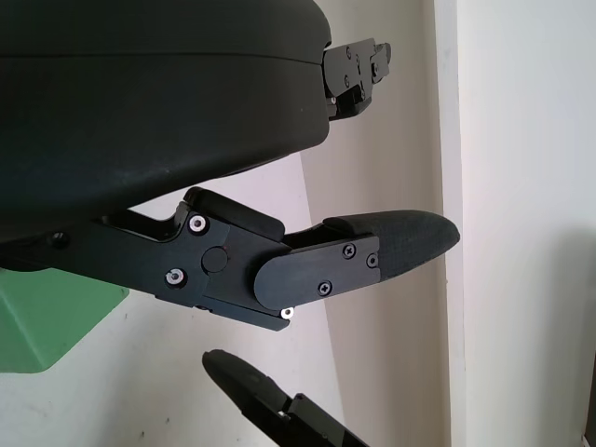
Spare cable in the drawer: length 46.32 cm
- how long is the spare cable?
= 46.32 cm
- From where this photo was taken, how far away is the green block at [47, 321], in millimetres? No need to be exact. Digits only.
= 87
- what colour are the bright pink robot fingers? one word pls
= Black
- What's the camera's distance to pixel [25, 302], in millimetres? No need to be exact. Digits only.
= 83
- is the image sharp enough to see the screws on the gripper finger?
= Yes, the screws on the finger are clearly visible.
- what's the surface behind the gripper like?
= A plain, pale surface
